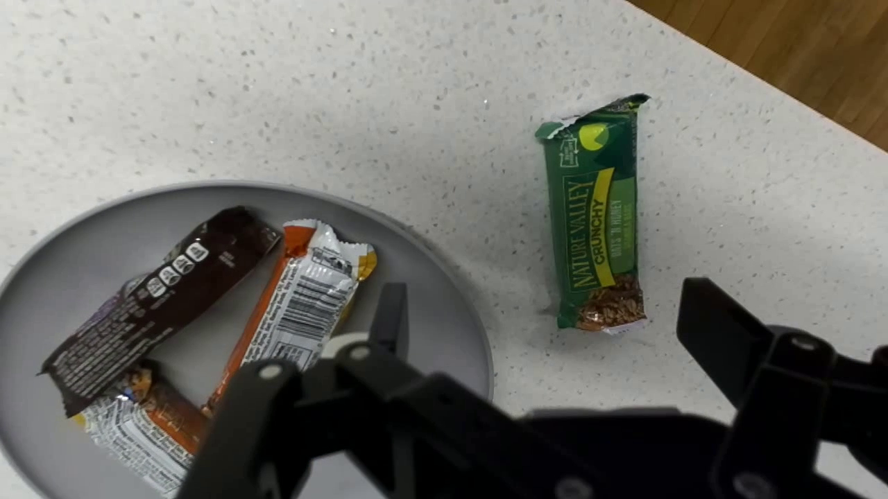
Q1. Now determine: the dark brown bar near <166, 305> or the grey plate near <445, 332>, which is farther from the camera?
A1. The grey plate

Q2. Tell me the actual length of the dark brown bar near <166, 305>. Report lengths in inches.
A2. 4.9in

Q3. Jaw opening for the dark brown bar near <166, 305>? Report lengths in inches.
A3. 1.2in

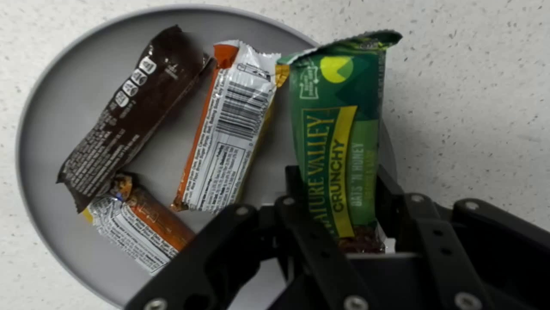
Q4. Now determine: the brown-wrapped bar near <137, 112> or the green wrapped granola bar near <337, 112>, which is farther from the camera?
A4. The brown-wrapped bar

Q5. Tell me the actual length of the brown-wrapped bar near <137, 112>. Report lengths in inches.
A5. 4.9in

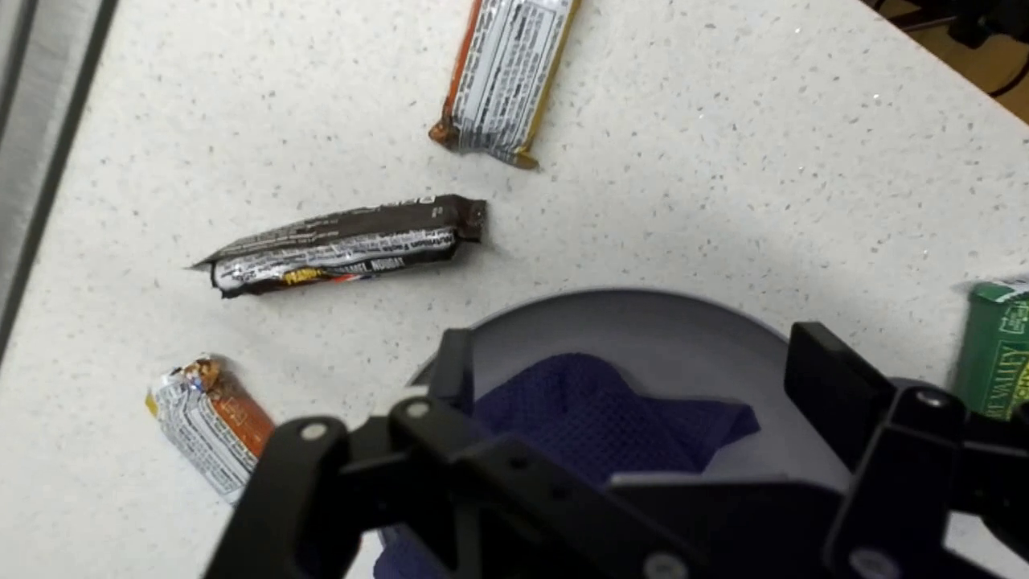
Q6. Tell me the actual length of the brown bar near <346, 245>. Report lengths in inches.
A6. 5.1in

